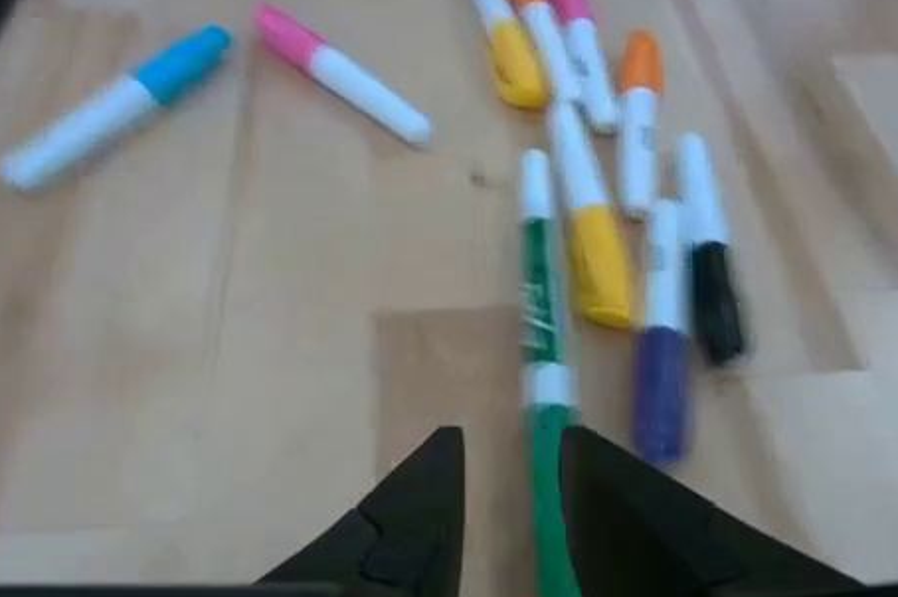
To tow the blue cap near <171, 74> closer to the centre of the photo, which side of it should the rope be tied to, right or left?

Right.

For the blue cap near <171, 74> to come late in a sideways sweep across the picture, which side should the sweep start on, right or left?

Right.

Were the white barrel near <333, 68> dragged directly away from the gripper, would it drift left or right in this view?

Left.

